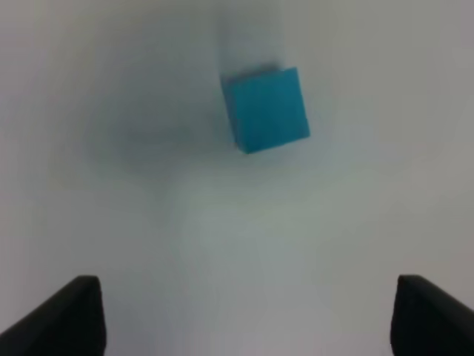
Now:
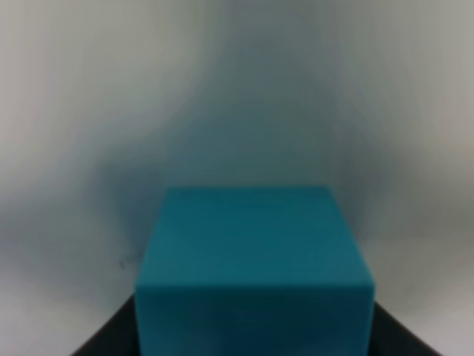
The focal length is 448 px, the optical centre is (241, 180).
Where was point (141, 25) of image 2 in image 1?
[195, 15]
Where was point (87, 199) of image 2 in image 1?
[176, 88]
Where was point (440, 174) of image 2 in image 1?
[308, 62]
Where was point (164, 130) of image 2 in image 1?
[205, 54]
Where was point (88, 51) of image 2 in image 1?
[177, 26]
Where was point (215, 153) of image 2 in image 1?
[225, 63]
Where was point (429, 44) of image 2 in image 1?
[293, 13]
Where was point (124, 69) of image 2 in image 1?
[189, 31]
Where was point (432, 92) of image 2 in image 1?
[298, 30]
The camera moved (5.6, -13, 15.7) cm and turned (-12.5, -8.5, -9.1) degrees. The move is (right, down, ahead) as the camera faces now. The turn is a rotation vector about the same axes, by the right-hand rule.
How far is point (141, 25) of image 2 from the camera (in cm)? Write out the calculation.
In image 1: (195, 15)
Lens distortion: small
Without the rotation = (195, 15) rotated by (12.5, 8.5, 9.1) degrees = (298, -108)
Disparity in x = 298 - 141 = 157 px
Pixels from centre = 298 - 241 = 57 px
Depth = (focal length × move right - pixels from centre × move ahead) / disparity = (448 × 5.6 - 57 × 15.7) / 157 = (2508.8 - 894.9) / 157 = 1613.9 / 157 = 10.3 cm
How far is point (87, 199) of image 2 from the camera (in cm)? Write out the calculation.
In image 1: (176, 88)
Lens distortion: small
Without the rotation = (176, 88) rotated by (12.5, 8.5, 9.1) degrees = (265, -24)
Disparity in y = -24 - 199 = -223 px
Pixels from centre = -24 - 180 = -204 px
Depth = (focal length × move down - pixels from centre × move ahead) / disparity = (448 × (-13) - (-204) × 15.7) / (-223) = (-5824 - (-3202.8)) / (-223) = -2621.2 / (-223) = 11.8 cm
